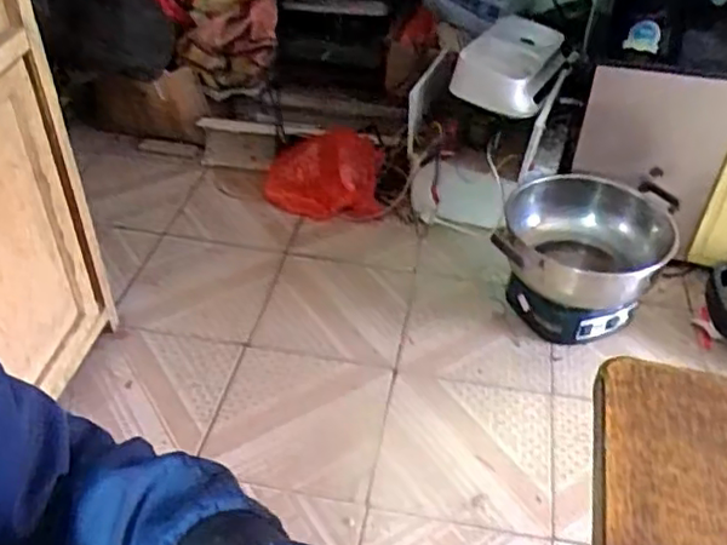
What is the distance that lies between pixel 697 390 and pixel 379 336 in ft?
3.81

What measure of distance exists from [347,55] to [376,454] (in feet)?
3.92

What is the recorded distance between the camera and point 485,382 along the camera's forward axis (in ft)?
4.62

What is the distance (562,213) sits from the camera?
5.199 feet

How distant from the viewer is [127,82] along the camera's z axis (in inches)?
80.86

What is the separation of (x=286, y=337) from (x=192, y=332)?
7.83 inches

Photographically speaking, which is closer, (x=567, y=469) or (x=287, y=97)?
(x=567, y=469)

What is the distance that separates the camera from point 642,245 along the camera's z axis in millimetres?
1424

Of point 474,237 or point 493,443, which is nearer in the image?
point 493,443

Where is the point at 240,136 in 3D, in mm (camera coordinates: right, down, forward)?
(-336, -373, 1990)

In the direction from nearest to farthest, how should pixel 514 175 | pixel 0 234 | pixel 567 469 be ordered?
pixel 0 234 → pixel 567 469 → pixel 514 175

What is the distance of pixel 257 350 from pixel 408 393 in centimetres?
32.8

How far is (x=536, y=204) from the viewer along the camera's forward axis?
5.234ft

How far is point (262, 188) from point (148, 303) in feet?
1.58

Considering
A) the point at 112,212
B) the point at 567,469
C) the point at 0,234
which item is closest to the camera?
the point at 0,234

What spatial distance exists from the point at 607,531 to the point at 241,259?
150.0cm

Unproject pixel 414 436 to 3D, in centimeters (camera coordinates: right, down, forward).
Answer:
(9.1, 29.0, 128.5)

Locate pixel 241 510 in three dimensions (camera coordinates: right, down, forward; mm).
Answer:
(-55, 107, 327)

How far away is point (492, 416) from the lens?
1.35m

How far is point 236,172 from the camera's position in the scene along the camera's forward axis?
2.00m

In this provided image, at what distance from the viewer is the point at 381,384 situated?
1.39 metres

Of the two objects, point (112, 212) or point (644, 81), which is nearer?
point (644, 81)

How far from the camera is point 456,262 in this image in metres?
1.72
